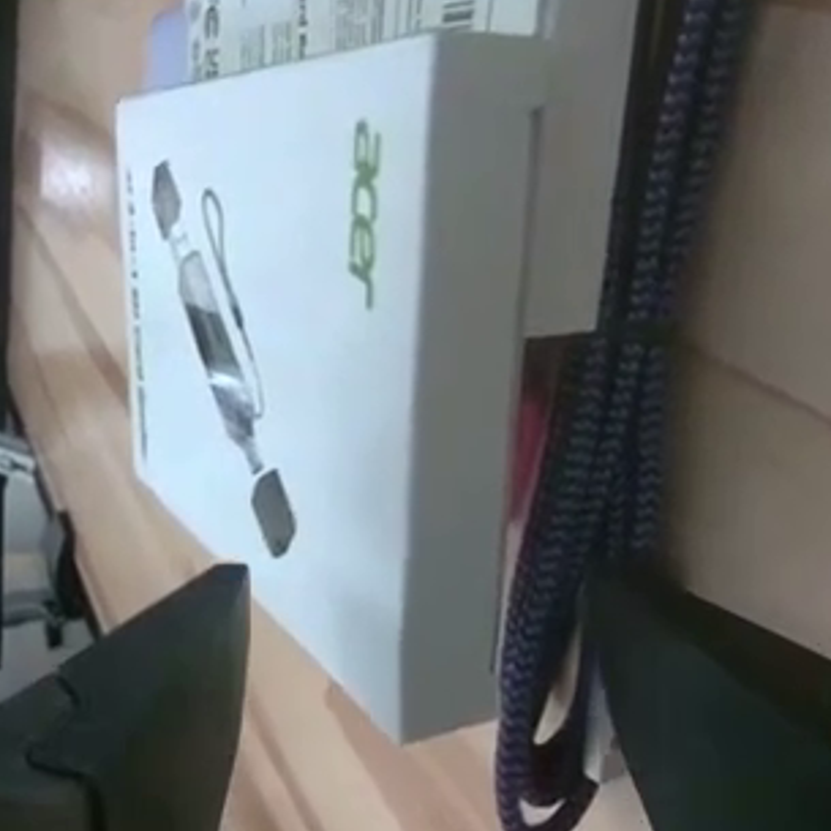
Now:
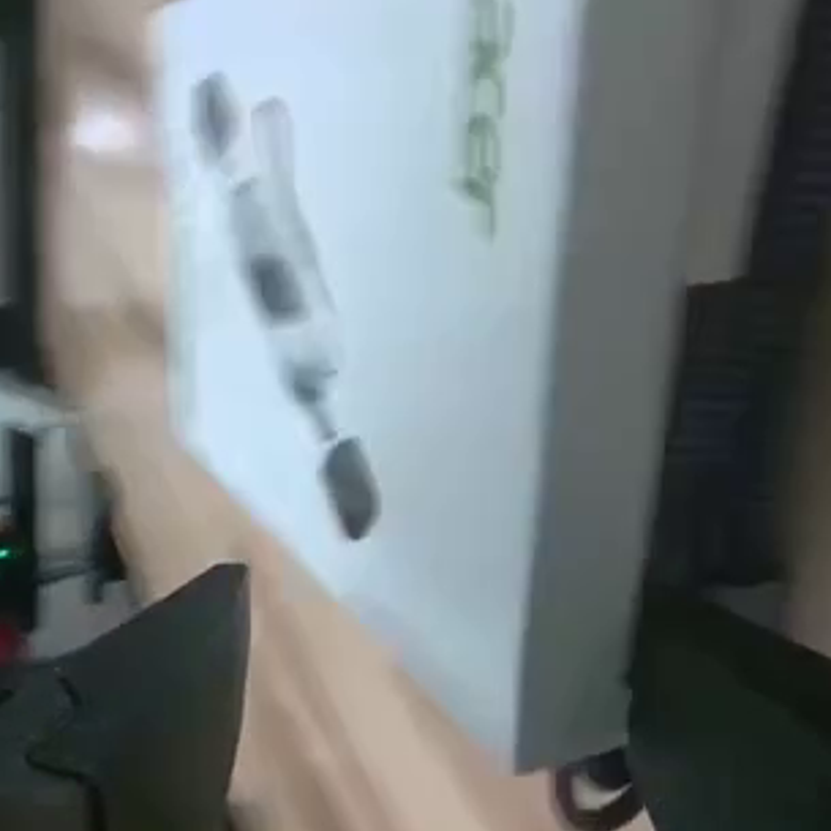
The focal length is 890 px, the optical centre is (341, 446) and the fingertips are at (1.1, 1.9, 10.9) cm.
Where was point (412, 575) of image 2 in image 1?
[328, 584]
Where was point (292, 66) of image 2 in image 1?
[227, 164]
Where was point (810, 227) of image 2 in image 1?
[655, 287]
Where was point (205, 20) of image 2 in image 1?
[158, 117]
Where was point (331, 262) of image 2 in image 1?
[252, 327]
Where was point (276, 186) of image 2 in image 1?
[214, 260]
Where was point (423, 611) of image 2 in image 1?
[338, 616]
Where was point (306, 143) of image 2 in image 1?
[235, 228]
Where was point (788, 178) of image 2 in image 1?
[634, 246]
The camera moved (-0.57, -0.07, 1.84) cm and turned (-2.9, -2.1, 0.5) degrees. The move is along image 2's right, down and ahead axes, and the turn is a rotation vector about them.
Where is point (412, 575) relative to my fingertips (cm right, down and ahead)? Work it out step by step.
Same point in image 1: (328, 584)
Lens distortion: small
With the camera's turn undone = (328, 584) rotated by (2.9, 2.1, -0.5) degrees = (362, 538)
Shift in x = 362 − 412 = -50 px
Pixels from centre = 362 − 341 = 21 px
Depth = (focal length × move right − pixels from centre × move ahead) ÷ shift = (890 × (-0.57) − 21 × 1.84) ÷ (-50) = (-507.3 − 38.64) ÷ (-50) = -545.94 ÷ (-50) = 10.9 cm
Right of the camera = (x − centre x) × depth ÷ focal length = (412 − 341) × 10.9 ÷ 890 = 0.9 cm
Down from the camera = (y − centre y) × depth ÷ focal length = (575 − 446) × 10.9 ÷ 890 = 1.6 cm
From the fingertips = (right, down, depth) − fingertips = (0.9, 1.6, 10.9) − (1.1, 1.9, 10.9) = (-0.2, -0.3, 0.0) cm
Between the fingers? yes
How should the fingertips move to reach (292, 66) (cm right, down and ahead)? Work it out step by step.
Same point in image 1: (227, 164)
Lens distortion: small
With the camera's turn undone = (227, 164) rotated by (2.9, 2.1, -0.5) degrees = (256, 116)
Shift in y = 116 − 66 = 50 px
Pixels from centre = 116 − 446 = -330 px
Depth = (focal length × move down − pixels from centre × move ahead) ÷ shift = (890 × (-0.07) − (-330) × 1.84) ÷ 50 = (-62.3 − (-607.2)) ÷ 50 = 544.9 ÷ 50 = 10.9 cm
Right of the camera = (x − centre x) × depth ÷ focal length = (292 − 341) × 10.9 ÷ 890 = -0.6 cm
Down from the camera = (y − centre y) × depth ÷ focal length = (66 − 446) × 10.9 ÷ 890 = -4.7 cm
From the fingertips = (right, down, depth) − fingertips = (-0.6, -4.7, 10.9) − (1.1, 1.9, 10.9) = (-1.7, -6.6, 0.0) cm
Between the fingers? no
